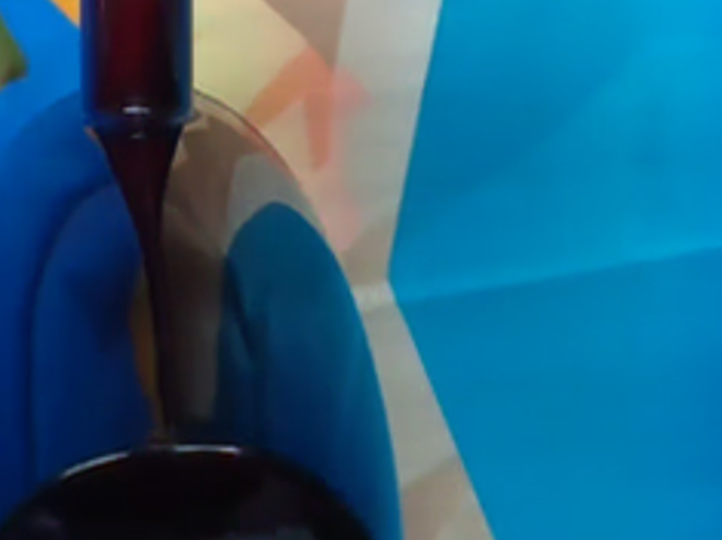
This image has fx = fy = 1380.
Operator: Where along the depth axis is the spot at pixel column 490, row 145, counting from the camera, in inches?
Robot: 18.7 inches.
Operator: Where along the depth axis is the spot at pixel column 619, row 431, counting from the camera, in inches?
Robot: 23.8 inches.
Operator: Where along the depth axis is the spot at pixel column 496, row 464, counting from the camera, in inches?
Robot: 24.0 inches.
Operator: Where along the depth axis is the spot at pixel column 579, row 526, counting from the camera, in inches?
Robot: 25.8 inches.
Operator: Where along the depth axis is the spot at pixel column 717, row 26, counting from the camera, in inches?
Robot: 17.9 inches.
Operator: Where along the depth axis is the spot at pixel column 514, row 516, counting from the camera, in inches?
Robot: 25.3 inches.
